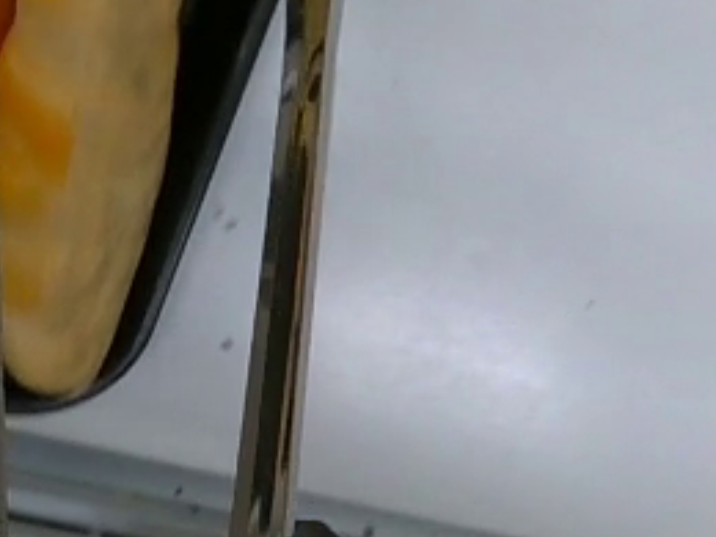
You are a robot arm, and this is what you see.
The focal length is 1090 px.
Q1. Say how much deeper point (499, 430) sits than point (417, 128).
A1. 49 mm.

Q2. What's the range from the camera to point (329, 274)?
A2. 327 mm.

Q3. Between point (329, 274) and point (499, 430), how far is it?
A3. 85 mm.

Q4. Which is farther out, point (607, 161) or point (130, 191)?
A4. Point (607, 161).

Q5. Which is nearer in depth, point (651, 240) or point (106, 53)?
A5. Point (106, 53).

